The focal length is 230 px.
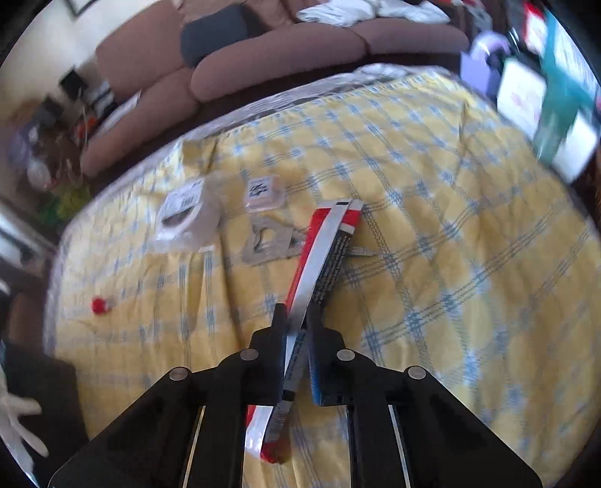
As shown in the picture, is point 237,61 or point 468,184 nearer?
point 468,184

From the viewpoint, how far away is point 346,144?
211mm

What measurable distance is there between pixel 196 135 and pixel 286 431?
0.378 meters

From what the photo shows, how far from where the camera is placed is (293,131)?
241mm

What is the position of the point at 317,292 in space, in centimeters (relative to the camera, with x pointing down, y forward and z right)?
(2.6, 13.5, 1.3)

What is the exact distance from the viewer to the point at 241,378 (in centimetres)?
6.6

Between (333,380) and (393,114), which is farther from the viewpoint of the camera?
(393,114)

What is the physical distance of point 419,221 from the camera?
0.512 feet

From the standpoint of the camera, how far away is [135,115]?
604 millimetres

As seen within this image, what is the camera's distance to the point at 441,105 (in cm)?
20.9

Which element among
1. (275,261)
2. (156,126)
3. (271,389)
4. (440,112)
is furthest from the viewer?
(156,126)

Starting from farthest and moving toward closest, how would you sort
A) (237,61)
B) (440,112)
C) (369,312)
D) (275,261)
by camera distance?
(237,61) → (440,112) → (275,261) → (369,312)

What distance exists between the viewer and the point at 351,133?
0.714 ft

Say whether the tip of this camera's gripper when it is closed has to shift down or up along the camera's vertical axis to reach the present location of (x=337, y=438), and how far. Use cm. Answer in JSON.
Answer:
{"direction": "down", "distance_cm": 8.0}

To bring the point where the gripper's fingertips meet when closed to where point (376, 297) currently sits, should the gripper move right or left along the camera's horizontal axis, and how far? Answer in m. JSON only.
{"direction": "right", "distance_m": 0.053}

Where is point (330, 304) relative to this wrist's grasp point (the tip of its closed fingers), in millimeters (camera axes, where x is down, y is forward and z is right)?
(1, 16, 23)

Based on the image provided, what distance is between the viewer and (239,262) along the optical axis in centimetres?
17.8

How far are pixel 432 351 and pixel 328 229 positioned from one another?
0.103 metres

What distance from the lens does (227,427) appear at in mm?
46

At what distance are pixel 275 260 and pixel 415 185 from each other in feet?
0.431

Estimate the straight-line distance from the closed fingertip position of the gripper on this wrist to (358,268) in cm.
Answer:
5.3

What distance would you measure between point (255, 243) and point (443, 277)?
0.143m

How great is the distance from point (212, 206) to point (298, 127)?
0.461ft

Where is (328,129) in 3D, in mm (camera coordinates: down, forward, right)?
(-132, 229, 36)

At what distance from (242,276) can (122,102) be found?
4.785 feet

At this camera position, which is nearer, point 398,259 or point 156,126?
point 398,259

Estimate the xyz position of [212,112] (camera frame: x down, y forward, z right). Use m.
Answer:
(-0.487, 0.684, -0.294)
